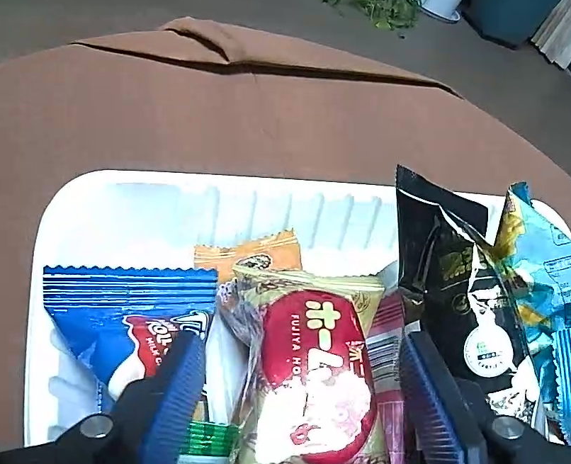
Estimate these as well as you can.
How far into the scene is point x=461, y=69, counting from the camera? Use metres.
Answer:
Estimated at 1.58 m.
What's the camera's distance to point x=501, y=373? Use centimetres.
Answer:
Looks like 10 cm.
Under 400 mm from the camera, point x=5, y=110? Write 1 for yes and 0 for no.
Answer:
1
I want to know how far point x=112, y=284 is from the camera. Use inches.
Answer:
It's 5 in away.
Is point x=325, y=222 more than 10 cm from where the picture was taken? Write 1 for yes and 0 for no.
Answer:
1
